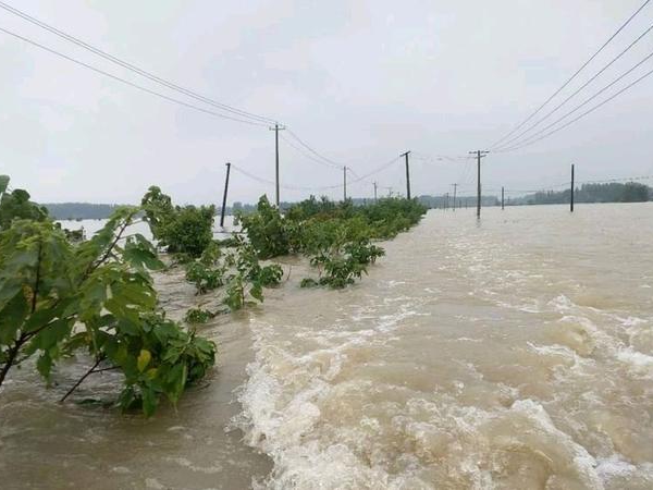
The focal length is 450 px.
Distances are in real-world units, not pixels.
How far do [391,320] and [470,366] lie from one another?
6.00 ft

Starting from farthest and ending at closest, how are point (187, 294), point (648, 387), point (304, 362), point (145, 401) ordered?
1. point (187, 294)
2. point (304, 362)
3. point (648, 387)
4. point (145, 401)

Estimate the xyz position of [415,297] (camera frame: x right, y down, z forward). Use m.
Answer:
(1.38, 0.83, 7.10)

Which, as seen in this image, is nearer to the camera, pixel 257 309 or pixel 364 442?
pixel 364 442

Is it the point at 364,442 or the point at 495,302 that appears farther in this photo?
the point at 495,302

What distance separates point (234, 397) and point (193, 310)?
284 cm

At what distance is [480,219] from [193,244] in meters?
35.5

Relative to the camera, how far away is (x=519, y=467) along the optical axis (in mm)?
2444

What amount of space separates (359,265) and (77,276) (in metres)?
6.25

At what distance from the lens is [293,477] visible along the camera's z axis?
2479mm

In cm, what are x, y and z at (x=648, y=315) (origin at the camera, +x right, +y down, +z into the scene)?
(388, 85, 554)

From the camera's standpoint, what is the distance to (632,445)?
2.68m

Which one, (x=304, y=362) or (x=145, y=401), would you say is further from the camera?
(x=304, y=362)

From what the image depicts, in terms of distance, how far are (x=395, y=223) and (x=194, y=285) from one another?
16241 millimetres

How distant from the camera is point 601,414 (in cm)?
304

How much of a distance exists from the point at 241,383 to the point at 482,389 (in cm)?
198

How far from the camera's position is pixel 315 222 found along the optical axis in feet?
48.8

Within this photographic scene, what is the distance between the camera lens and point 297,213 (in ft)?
52.6

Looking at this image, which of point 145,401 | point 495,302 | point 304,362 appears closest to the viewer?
point 145,401

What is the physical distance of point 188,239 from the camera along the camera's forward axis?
14.8 meters

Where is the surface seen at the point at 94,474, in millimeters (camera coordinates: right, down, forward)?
(-1324, 1306, 2557)

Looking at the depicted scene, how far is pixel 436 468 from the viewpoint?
247cm

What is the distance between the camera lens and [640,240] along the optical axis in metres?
15.9
